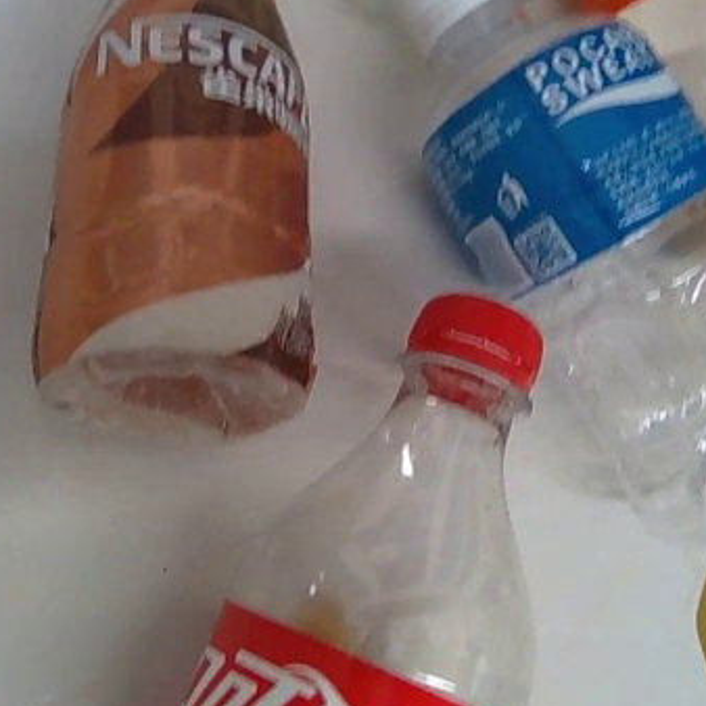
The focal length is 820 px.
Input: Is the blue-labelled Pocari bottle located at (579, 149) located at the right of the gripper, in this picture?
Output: Yep
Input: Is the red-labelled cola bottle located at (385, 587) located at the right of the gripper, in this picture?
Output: Yep
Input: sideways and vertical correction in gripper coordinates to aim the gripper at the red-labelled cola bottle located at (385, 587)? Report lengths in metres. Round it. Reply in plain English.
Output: The alignment correction needed for the red-labelled cola bottle located at (385, 587) in the gripper's own frame is 0.02 m right and 0.05 m down.
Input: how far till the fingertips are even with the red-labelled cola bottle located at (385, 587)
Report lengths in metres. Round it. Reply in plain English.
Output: To be level with the red-labelled cola bottle located at (385, 587), the gripper must still advance 0.05 m.
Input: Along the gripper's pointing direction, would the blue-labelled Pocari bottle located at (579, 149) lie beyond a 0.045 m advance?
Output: Yep
